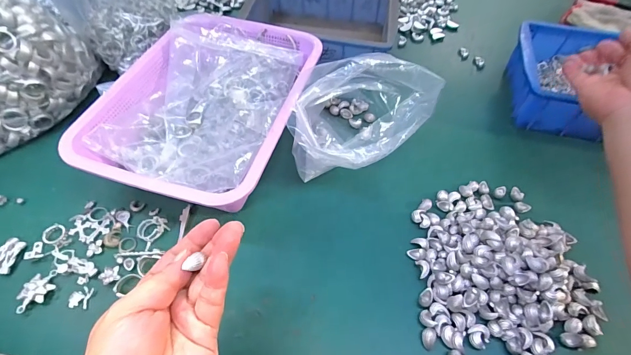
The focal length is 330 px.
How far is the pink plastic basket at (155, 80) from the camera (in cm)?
42.7
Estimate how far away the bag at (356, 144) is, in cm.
40.7
